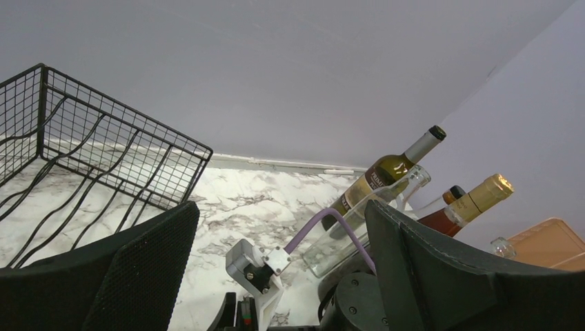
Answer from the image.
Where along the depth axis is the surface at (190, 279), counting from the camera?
39.9cm.
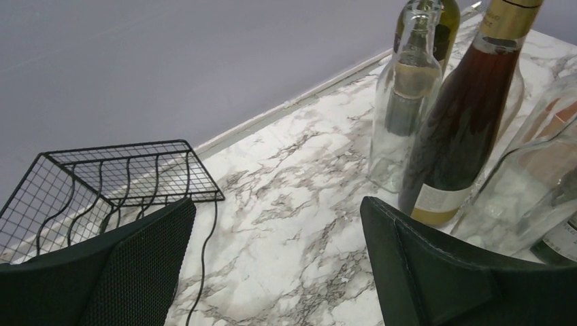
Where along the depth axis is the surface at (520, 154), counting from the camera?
22.8cm.
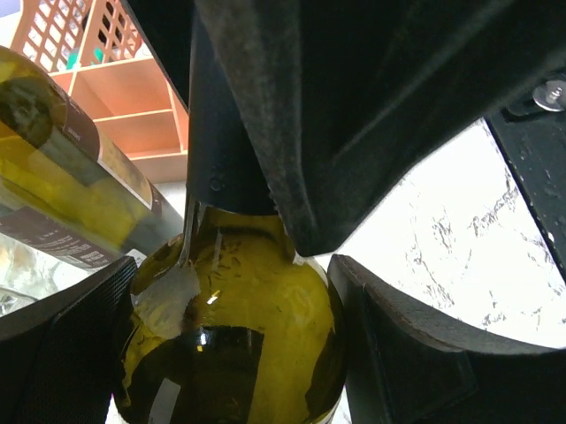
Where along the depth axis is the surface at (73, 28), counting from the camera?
43.0cm.
